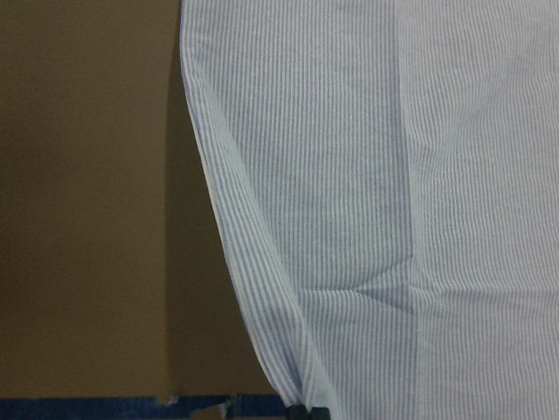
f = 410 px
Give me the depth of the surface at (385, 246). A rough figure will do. 22 centimeters.
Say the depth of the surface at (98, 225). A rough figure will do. 20 centimeters.
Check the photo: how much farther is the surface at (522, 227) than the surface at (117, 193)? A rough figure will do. 4 centimeters.
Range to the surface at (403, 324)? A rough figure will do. 21 centimeters.
